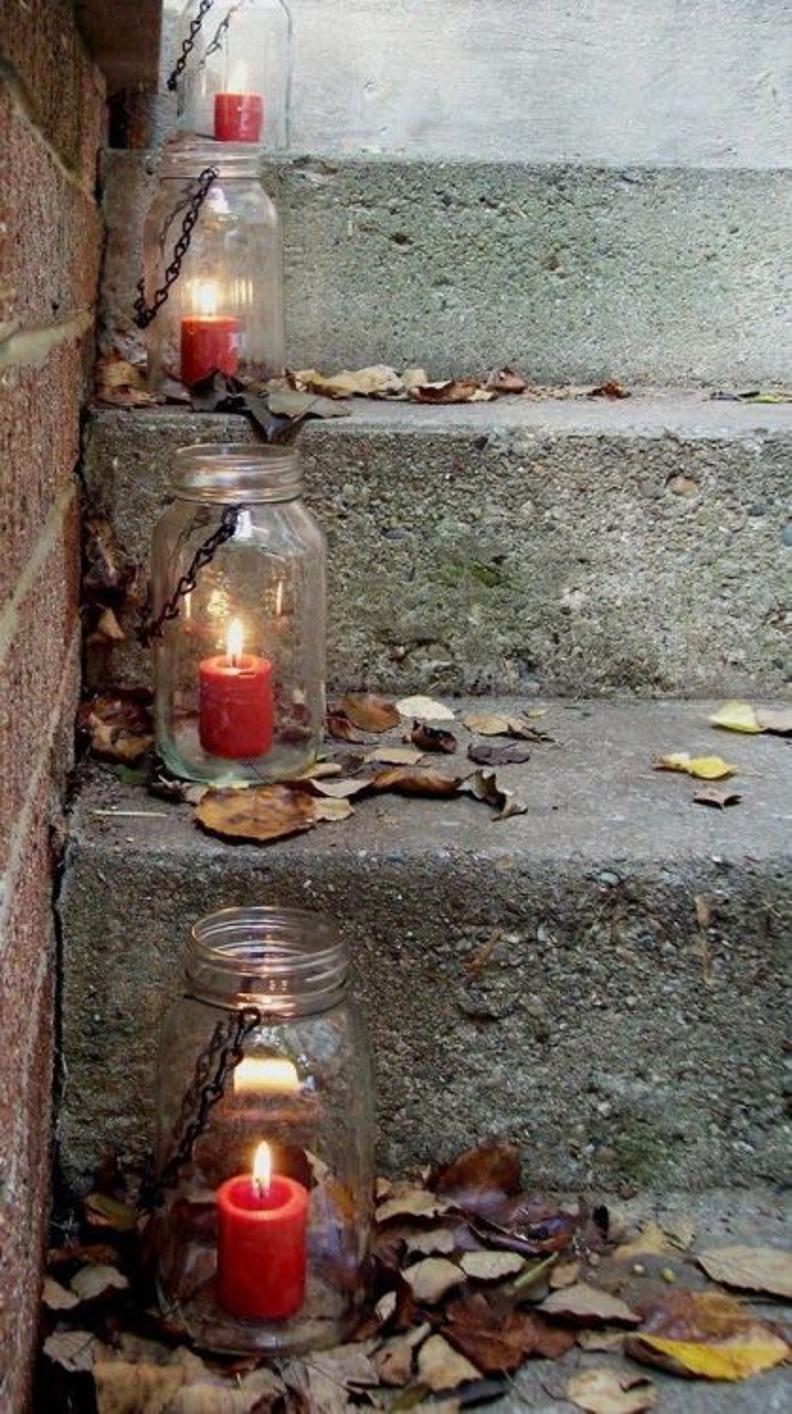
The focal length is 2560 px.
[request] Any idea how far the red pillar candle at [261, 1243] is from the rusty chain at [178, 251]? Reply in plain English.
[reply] My estimate is 84 cm.
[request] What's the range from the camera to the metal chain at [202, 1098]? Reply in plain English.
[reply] Somewhere near 138 cm.
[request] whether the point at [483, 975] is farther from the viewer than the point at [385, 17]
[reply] Nope.
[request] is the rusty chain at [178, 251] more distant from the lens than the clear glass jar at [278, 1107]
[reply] Yep.
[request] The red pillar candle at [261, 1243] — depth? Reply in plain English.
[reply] Close to 134 cm.
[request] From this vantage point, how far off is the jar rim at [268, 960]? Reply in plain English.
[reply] Roughly 137 cm from the viewpoint.
